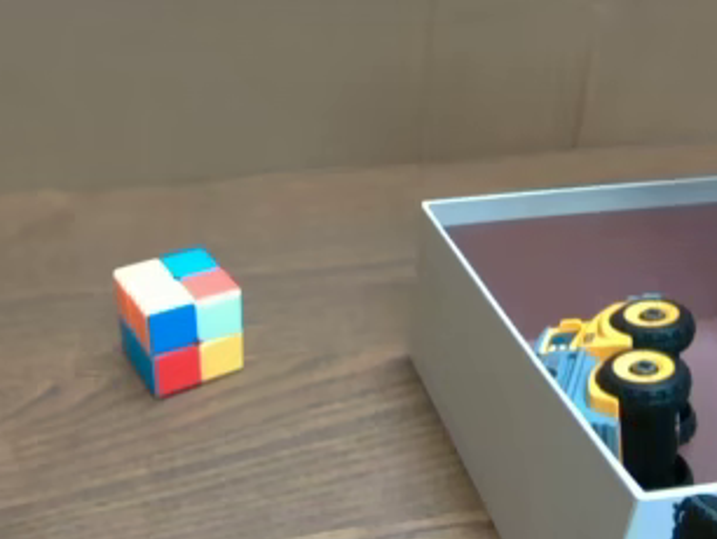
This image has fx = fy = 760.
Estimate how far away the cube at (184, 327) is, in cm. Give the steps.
Actual size ≈ 6.7 cm
Edge pixels: (164, 257), (200, 383)
Size in the image = √((200 − 164)² + (383 − 257)²) = 131 px
Depth = focal length × actual size / size in the image = 760 × 6.7 / 131 = 38.9 cm
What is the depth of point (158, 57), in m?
0.565
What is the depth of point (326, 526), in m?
0.310
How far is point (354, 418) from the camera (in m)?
0.367
